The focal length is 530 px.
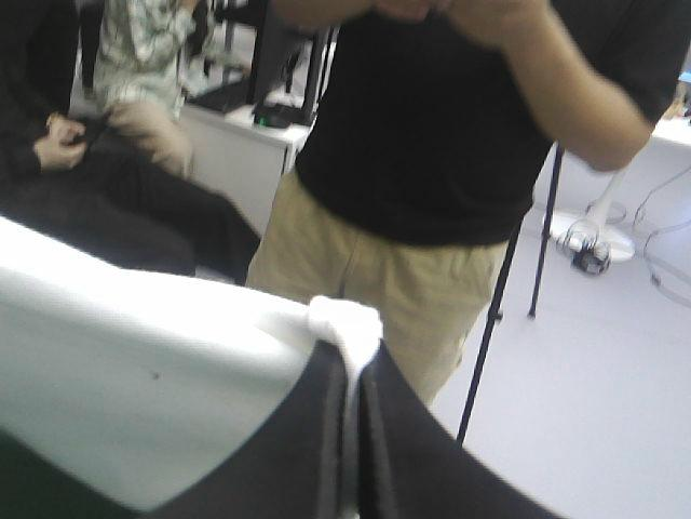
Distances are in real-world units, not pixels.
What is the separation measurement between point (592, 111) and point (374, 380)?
525 millimetres

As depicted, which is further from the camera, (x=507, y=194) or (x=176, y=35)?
(x=176, y=35)

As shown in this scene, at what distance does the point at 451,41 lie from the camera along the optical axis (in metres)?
0.579

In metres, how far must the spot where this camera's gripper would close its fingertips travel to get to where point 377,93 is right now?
0.556

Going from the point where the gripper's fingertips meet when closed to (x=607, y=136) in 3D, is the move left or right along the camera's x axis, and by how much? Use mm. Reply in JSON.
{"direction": "right", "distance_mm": 269}

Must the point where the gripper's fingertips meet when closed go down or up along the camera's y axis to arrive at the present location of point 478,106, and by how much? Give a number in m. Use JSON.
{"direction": "up", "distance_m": 0.178}

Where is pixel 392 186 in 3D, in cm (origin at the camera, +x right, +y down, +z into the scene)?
(6.2, -6.2, 68.8)

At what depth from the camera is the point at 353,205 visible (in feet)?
2.357

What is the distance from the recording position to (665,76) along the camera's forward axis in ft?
1.841

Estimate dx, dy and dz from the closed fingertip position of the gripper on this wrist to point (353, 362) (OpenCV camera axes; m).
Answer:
(0.000, -0.007, -0.018)

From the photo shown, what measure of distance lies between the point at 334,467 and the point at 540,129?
569 millimetres

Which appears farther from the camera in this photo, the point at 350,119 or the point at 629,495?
the point at 629,495

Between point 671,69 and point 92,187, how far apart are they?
113.1cm

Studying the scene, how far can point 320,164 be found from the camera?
73.1 cm

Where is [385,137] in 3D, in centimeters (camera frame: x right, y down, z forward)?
(5.2, -12.0, 66.3)

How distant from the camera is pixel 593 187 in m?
3.007

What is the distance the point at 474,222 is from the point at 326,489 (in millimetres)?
657

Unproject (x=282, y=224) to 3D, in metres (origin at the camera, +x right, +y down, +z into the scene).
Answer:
(-0.093, -0.015, 0.798)

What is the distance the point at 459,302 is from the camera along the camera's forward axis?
2.466 ft

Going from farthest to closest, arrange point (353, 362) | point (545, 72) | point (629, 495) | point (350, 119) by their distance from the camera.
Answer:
point (629, 495), point (350, 119), point (545, 72), point (353, 362)

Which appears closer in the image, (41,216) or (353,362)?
(353,362)

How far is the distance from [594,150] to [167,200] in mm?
987

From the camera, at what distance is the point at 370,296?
0.767 meters

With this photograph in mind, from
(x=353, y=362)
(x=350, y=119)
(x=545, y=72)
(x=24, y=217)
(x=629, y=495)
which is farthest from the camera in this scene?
(x=629, y=495)

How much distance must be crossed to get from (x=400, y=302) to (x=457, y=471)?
688mm

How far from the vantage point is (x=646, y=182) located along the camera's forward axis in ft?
10.193

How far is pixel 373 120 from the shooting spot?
660 mm
